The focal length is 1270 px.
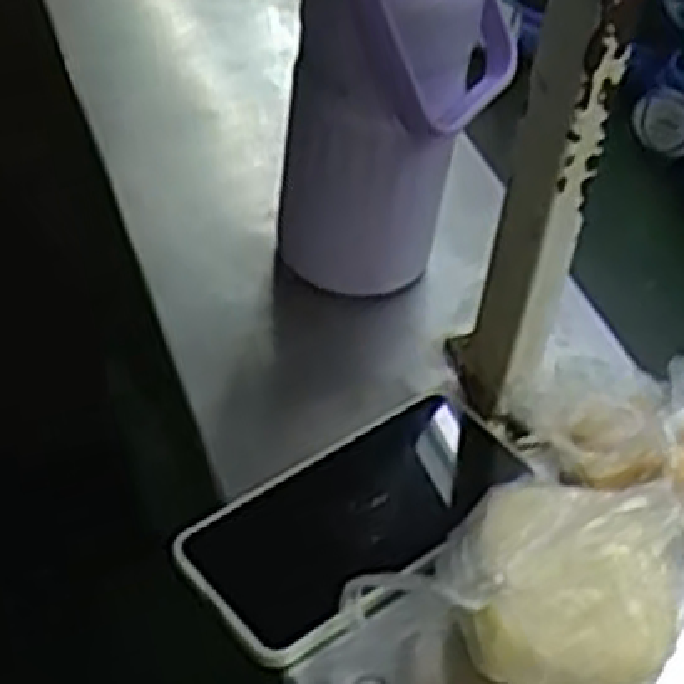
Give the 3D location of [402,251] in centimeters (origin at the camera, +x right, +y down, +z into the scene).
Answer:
(3.3, -4.9, 69.4)

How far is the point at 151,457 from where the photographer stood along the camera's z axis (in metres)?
1.466

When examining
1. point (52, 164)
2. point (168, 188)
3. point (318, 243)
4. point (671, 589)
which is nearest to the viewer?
point (671, 589)

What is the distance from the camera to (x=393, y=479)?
2.700 ft

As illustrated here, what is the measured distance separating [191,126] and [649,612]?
45.7cm

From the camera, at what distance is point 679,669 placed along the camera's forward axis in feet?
1.797

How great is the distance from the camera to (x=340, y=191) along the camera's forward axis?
2.209 feet

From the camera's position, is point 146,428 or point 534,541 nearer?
point 534,541

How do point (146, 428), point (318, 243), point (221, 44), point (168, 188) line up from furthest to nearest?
1. point (146, 428)
2. point (221, 44)
3. point (168, 188)
4. point (318, 243)

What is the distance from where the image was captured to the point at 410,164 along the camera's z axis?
632 millimetres

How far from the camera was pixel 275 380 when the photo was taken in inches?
27.23

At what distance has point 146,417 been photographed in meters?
1.405

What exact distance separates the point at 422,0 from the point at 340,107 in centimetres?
8.0

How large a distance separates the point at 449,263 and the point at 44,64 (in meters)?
0.494

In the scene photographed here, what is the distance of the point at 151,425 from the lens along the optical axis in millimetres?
1419

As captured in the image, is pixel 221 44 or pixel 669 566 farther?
pixel 221 44

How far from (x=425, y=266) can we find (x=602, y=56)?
0.241 metres

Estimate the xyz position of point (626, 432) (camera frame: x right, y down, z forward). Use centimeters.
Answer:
(12.9, 4.1, 58.0)

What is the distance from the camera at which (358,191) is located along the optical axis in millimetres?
661

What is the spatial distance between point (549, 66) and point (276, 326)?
0.241 meters

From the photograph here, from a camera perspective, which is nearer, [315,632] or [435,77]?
[315,632]

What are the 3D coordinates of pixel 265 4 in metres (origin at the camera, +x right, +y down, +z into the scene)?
(-0.059, -0.256, 0.953)
